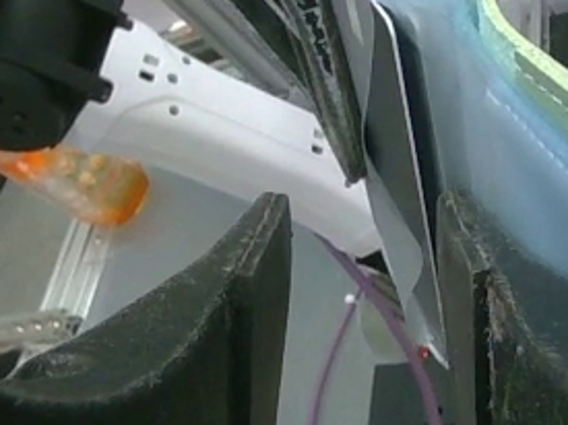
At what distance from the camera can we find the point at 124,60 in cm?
42.3

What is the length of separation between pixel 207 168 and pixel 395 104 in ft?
1.035

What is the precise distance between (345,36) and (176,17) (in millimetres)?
652

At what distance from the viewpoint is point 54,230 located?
103.14 inches

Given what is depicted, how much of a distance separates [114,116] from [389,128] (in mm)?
282

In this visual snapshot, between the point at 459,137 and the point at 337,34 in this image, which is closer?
the point at 459,137

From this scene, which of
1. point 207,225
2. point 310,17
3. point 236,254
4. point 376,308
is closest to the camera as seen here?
point 236,254

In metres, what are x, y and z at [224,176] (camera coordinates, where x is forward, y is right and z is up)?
(0.462, -0.033, 0.021)

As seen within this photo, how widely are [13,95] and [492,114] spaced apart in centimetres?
31.2

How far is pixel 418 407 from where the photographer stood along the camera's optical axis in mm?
592

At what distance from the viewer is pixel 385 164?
0.590 feet

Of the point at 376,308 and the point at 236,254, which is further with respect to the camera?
the point at 376,308

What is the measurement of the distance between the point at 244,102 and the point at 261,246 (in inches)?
13.71

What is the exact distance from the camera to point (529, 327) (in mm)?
83

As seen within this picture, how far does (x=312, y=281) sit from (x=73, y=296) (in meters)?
0.324

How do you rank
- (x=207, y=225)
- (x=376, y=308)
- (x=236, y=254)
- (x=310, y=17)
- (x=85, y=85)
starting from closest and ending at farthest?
(x=236, y=254) < (x=310, y=17) < (x=85, y=85) < (x=376, y=308) < (x=207, y=225)

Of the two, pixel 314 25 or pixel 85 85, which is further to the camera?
pixel 85 85

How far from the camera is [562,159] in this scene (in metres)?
0.108

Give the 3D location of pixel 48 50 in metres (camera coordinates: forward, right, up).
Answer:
(0.397, -0.113, 0.079)

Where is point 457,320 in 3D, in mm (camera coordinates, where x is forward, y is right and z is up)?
(103, 22, -14)

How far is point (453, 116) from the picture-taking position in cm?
13.0

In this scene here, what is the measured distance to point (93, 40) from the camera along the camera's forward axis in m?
0.420

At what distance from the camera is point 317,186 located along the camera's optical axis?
467 millimetres
